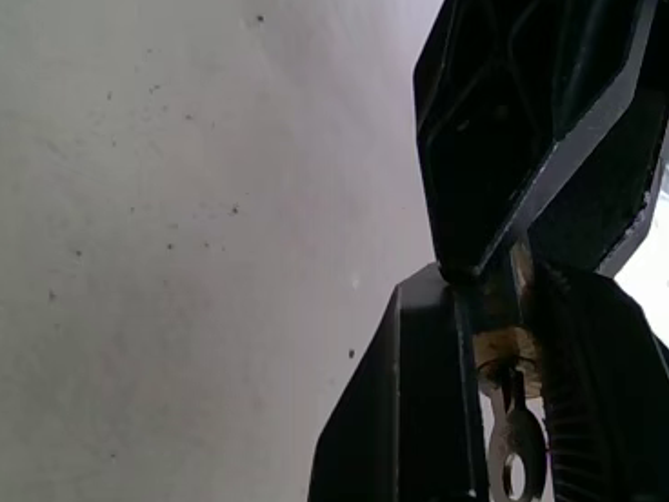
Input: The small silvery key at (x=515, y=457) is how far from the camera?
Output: 84 mm
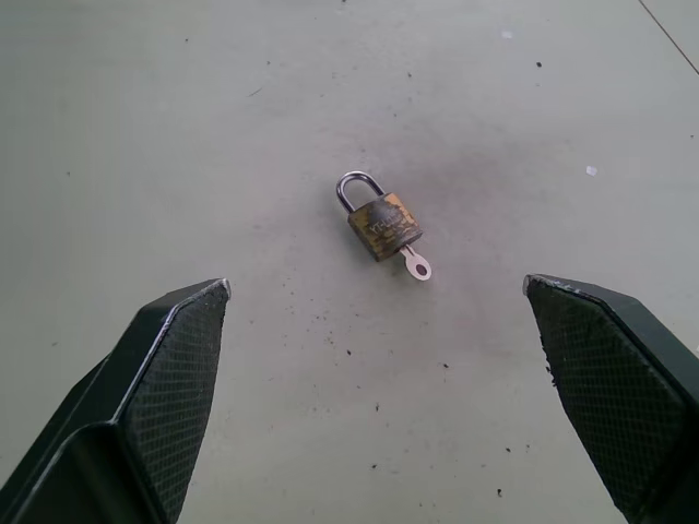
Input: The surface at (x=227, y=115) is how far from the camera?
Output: 205 mm
